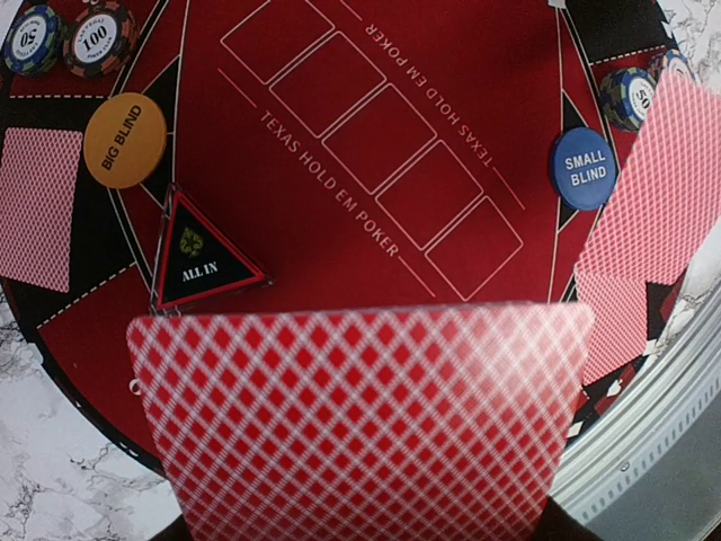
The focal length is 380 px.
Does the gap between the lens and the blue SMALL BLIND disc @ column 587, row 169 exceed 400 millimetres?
no
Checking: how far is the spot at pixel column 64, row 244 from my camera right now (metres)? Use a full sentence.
The distance from the camera to the spot at pixel column 64, row 244 is 0.161 metres.
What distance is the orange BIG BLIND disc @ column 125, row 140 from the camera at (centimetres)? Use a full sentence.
Relative to the camera, the orange BIG BLIND disc @ column 125, row 140 sits at a depth of 15.3 centimetres.
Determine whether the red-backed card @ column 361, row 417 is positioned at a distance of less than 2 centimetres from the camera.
no
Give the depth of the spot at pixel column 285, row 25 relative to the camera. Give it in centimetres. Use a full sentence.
The estimated depth of the spot at pixel column 285, row 25 from the camera is 15.5 centimetres.
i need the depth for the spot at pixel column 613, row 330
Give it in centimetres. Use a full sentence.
In this image, the depth of the spot at pixel column 613, row 330 is roughly 21.8 centimetres.
